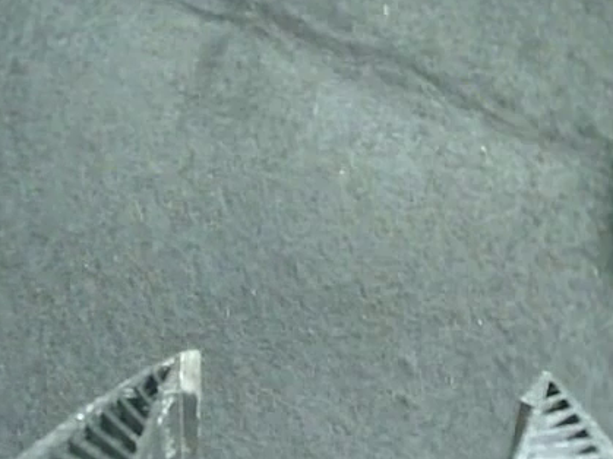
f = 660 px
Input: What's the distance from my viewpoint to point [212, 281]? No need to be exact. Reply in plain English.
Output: About 163 millimeters.
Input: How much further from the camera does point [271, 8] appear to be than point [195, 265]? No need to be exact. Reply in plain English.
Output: About 26 millimeters further away.
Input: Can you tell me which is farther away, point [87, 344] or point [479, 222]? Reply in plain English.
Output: Point [479, 222] is the more distant one.
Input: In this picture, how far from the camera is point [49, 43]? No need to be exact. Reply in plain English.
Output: Roughly 175 millimeters from the viewpoint.
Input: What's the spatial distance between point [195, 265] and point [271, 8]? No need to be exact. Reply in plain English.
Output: roughly 77 millimeters
